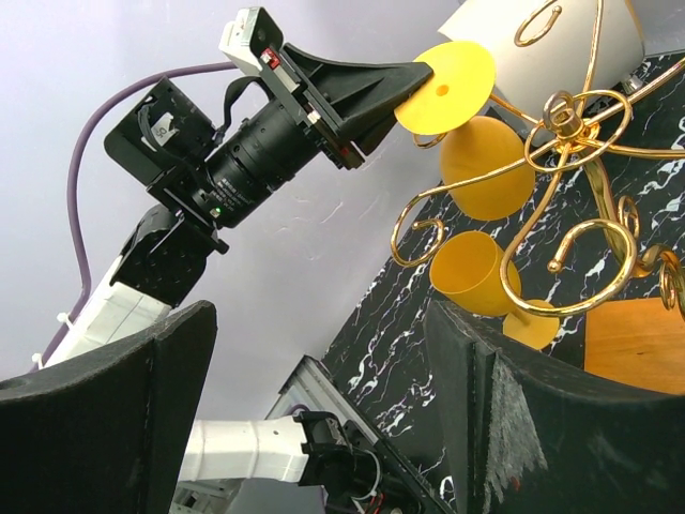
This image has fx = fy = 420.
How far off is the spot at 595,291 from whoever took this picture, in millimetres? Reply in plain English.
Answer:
The spot at 595,291 has a depth from the camera of 507 mm.
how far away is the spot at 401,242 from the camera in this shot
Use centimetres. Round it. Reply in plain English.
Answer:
Looking through the camera, the spot at 401,242 is about 84 cm away.
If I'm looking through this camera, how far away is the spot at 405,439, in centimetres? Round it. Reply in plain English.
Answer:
From where the picture was taken, the spot at 405,439 is about 59 cm away.
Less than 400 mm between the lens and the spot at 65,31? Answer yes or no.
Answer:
no
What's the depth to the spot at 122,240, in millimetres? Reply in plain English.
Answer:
The camera is separated from the spot at 122,240 by 654 mm.
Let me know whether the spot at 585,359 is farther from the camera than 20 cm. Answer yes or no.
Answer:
yes
